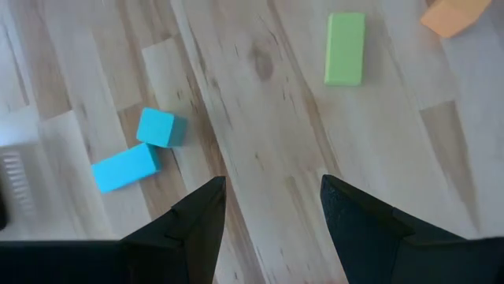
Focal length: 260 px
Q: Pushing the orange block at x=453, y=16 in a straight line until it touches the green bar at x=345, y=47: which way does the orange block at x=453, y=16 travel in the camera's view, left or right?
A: left
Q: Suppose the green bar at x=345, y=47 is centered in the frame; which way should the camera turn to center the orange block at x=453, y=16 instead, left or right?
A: right
